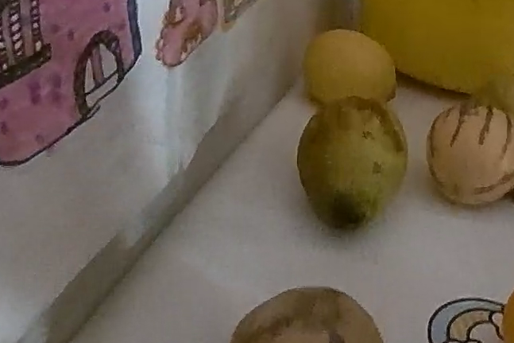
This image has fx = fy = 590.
Q: How wide does the yellow-green fruit near (351, 153) measure? I need it in millimetres. A rough figure will do. Spell it out.
A: Fifty millimetres
Q: Checking: how far is the striped pale melon near (479, 150) from my camera right now? I need it in millimetres. A rough figure will do. Spell it out.
A: Two hundred seventy-five millimetres
Q: the depth at the yellow-green fruit near (351, 153)? I need it in millimetres. A rough figure will do. Spell it out.
A: Two hundred fifty millimetres
Q: Using depth, how far is the yellow-green fruit near (351, 153) from the striped pale melon near (479, 150)? I need it in millimetres. A rough figure will do. Spell it out.
A: Sixty-seven millimetres
